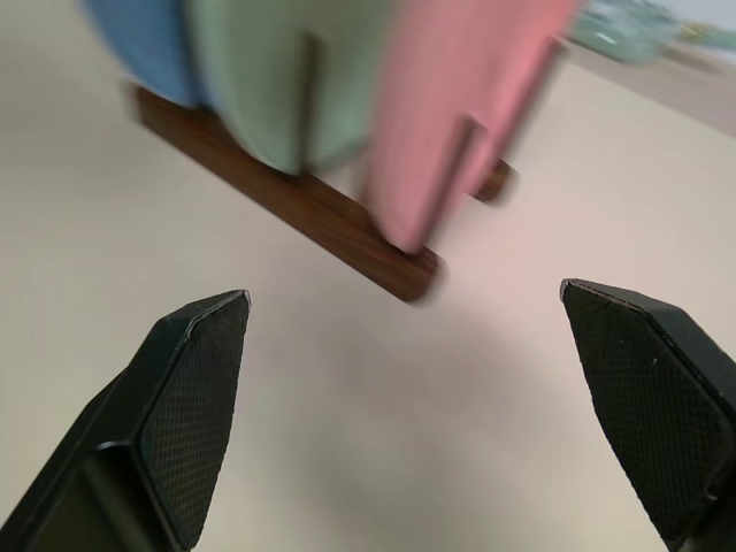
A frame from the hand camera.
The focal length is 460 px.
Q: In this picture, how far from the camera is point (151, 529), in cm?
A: About 6.3 cm
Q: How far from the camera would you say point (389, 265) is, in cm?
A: About 21.5 cm
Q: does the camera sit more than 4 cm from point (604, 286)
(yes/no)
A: Yes
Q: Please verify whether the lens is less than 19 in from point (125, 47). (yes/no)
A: Yes
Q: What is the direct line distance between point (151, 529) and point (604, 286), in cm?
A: About 9.1 cm
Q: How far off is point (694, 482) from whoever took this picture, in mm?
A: About 63 mm
